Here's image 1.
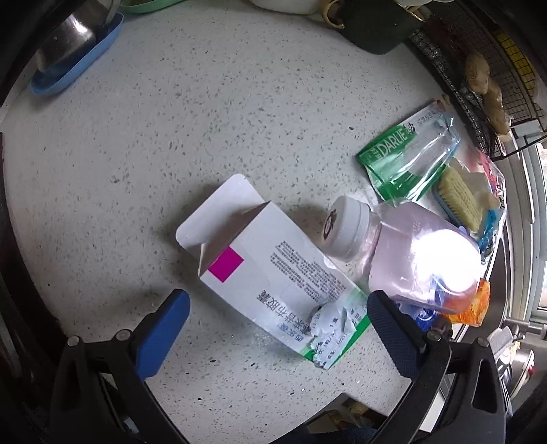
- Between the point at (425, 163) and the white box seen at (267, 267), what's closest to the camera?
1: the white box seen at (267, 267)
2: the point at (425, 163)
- 1
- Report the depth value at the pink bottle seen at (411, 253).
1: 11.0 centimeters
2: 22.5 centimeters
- 1
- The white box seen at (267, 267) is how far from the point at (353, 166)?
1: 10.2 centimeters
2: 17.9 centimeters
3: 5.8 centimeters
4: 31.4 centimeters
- 1
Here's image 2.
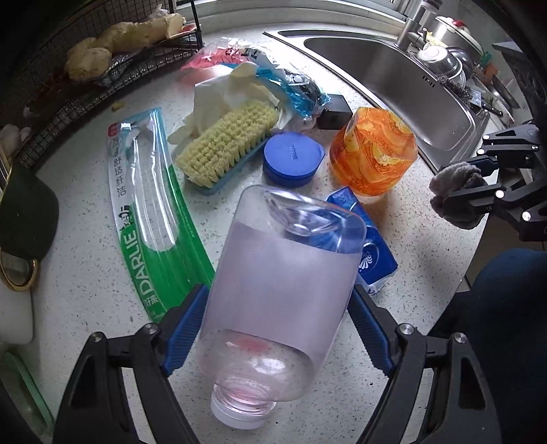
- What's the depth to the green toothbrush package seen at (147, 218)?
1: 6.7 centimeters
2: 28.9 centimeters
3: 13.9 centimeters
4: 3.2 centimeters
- 3
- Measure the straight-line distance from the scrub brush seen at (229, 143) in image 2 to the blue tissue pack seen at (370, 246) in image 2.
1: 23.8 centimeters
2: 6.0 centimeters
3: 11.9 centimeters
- 3
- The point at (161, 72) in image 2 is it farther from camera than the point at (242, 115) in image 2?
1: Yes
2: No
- 1
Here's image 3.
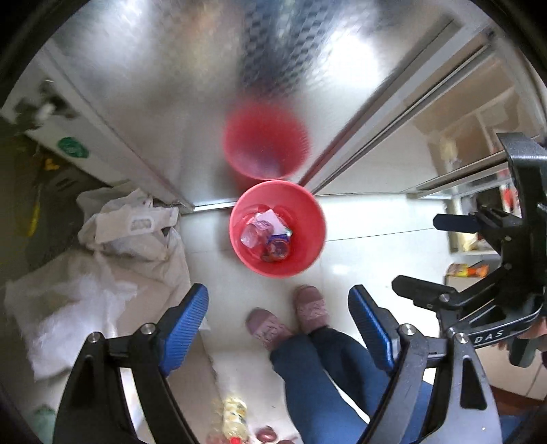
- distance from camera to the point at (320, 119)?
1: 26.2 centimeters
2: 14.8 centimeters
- 1
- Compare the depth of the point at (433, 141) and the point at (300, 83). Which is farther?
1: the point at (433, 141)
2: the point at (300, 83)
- 1
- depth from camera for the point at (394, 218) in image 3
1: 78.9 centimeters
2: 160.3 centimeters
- 1
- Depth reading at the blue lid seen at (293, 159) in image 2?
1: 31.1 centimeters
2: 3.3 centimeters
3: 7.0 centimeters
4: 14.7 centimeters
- 4
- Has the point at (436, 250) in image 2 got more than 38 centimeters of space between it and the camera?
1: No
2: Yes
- 1
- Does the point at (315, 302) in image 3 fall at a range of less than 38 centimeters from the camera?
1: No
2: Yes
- 1
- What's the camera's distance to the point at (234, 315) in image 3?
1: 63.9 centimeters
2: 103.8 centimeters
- 1
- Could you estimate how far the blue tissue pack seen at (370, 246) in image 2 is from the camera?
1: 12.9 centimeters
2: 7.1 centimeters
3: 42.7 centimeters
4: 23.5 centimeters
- 1
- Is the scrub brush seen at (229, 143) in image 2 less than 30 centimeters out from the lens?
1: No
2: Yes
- 2
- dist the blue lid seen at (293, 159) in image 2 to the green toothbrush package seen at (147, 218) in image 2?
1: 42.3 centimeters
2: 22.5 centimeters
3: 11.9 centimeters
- 3
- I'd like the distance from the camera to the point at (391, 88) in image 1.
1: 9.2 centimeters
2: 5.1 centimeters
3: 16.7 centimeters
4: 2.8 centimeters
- 3
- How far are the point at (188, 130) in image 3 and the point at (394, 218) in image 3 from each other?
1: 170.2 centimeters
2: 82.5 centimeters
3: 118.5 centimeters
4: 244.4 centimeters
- 2
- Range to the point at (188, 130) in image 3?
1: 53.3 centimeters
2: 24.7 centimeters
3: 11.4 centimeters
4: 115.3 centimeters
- 2
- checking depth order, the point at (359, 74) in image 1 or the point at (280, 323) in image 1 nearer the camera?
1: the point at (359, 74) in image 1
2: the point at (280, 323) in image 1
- 2
